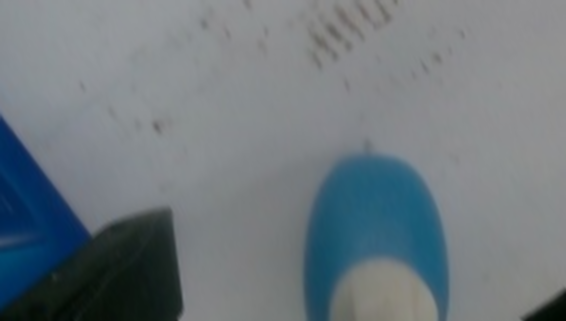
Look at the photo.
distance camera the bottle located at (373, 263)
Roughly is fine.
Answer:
0.14m
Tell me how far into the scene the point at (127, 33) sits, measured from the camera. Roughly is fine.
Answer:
0.34m
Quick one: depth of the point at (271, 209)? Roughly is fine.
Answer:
0.33m
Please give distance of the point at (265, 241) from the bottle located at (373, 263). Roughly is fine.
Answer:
0.19m
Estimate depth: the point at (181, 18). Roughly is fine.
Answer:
0.33m
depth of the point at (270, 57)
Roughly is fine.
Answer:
0.33m
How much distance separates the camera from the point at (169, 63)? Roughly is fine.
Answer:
0.33m
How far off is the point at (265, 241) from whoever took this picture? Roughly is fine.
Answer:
0.33m
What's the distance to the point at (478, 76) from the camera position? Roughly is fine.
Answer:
0.31m
